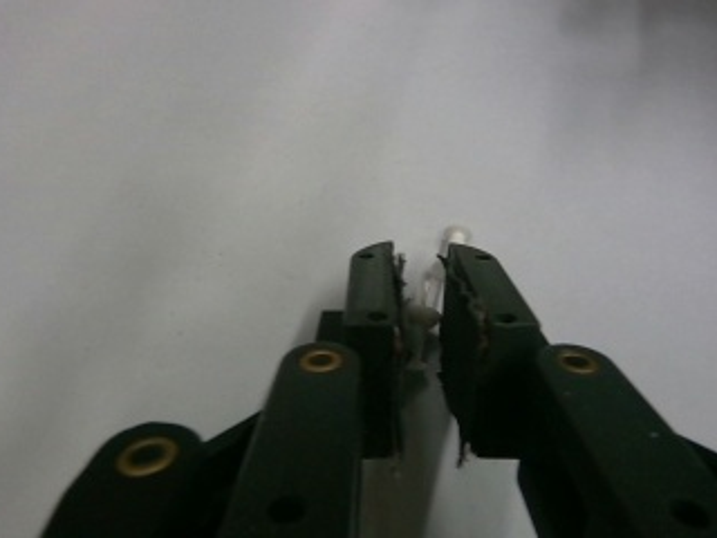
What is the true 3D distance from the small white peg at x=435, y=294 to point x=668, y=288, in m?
0.066 m
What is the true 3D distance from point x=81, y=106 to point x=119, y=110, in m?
0.010 m
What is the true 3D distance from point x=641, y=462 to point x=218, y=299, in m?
0.087 m
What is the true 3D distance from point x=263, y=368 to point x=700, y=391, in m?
0.098 m
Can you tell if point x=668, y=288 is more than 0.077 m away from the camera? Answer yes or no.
yes
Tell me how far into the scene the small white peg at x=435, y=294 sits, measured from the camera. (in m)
0.102 m
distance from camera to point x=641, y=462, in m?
0.050 m
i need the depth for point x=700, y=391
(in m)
0.107 m
